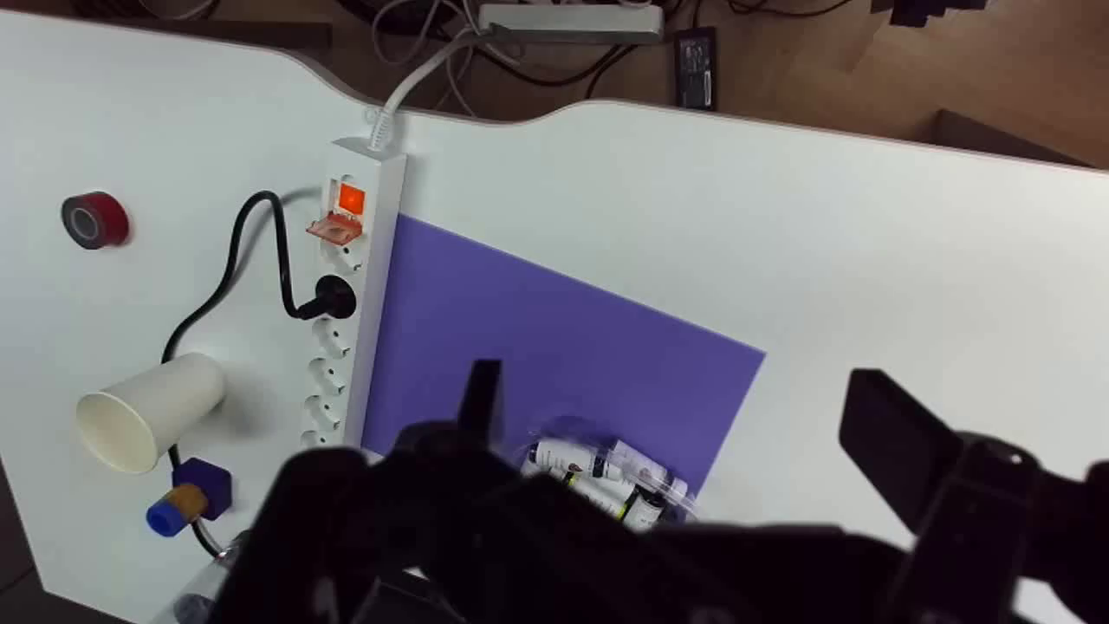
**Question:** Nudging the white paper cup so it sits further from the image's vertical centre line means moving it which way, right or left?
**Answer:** left

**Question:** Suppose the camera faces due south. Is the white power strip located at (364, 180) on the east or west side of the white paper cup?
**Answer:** west

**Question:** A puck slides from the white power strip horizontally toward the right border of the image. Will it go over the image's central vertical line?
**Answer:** yes

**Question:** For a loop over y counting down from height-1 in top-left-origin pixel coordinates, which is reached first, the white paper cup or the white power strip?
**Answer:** the white paper cup

